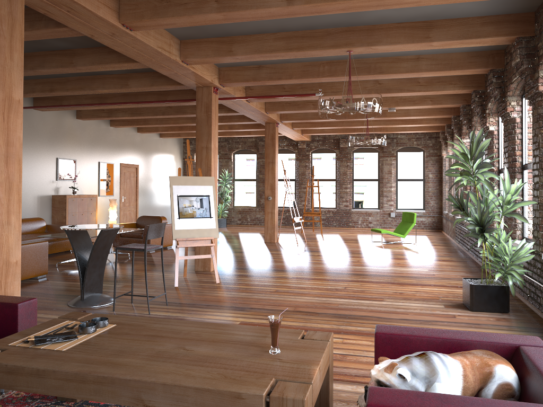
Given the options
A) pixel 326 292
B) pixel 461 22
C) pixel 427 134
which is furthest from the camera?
pixel 427 134

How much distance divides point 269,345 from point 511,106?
5.63 metres

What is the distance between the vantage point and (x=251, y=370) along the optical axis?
2146mm

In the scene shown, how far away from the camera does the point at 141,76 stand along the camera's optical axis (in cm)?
814

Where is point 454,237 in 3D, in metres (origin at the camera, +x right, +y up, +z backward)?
(4.88, -1.48, -12.55)

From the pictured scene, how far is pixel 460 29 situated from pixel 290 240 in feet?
26.2

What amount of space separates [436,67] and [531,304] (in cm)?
350

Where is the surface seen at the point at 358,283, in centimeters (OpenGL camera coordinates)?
(127, -149, -687)

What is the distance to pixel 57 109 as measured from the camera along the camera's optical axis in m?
10.5

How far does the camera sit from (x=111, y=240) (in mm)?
5743

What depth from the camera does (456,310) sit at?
17.7 ft

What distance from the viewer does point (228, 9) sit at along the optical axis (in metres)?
4.64

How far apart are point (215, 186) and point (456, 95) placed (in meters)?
5.35

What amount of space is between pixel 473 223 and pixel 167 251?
22.2 feet

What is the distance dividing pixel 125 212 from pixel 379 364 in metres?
12.9

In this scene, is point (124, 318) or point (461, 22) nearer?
point (124, 318)

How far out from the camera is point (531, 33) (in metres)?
5.29

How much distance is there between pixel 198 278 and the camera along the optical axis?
284 inches

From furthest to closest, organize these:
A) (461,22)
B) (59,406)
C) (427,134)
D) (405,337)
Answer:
(427,134) → (461,22) → (59,406) → (405,337)

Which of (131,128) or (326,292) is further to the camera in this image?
(131,128)

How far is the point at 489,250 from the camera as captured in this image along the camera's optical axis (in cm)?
554

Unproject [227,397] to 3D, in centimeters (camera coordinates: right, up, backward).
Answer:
(-18, -89, -193)
